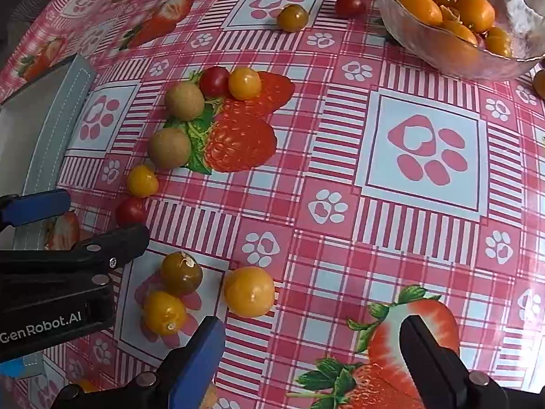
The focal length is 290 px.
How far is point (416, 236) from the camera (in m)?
0.142
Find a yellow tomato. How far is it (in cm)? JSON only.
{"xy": [249, 290], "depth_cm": 12.8}
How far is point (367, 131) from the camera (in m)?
0.153
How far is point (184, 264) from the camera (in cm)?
13.4
